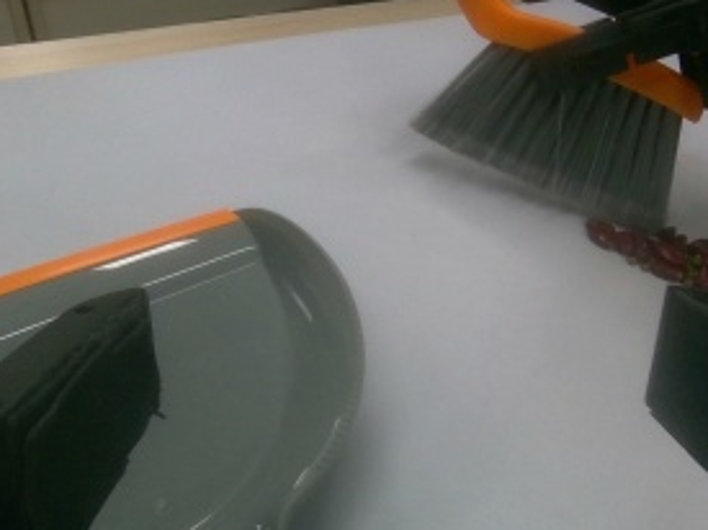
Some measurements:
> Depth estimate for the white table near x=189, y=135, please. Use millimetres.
314
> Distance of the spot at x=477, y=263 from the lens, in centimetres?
26.4
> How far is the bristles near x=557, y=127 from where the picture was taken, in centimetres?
28.5
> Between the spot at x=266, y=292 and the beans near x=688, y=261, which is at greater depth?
beans near x=688, y=261
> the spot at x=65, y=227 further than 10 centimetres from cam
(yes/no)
yes
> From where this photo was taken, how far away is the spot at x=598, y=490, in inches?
7.2
